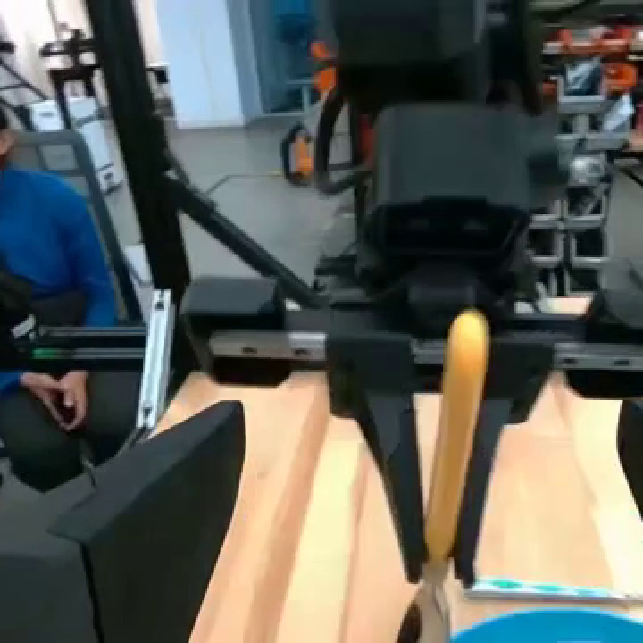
Input: Fingertips to the fork: how far?
Output: 13.6 inches
